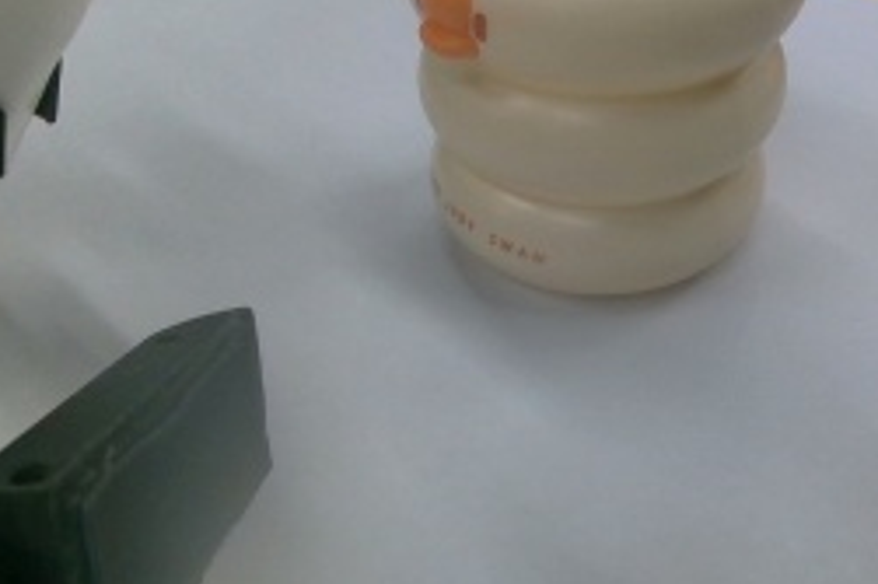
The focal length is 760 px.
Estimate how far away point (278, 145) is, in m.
0.284
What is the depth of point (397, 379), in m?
0.201
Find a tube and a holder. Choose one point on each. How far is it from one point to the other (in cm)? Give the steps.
Tube: at (1, 19), depth ~ 15.6 cm
Holder: at (603, 82), depth ~ 17.0 cm
Offset across the image ~ 12.6 cm
Depth offset = 17.0 - 15.6 = 1.4 cm
Total distance = sqrt(offset across the image**2 + depth offset**2) = sqrt(12.6**2 + 1.4**2) = 12.7 cm
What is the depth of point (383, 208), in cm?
25.4
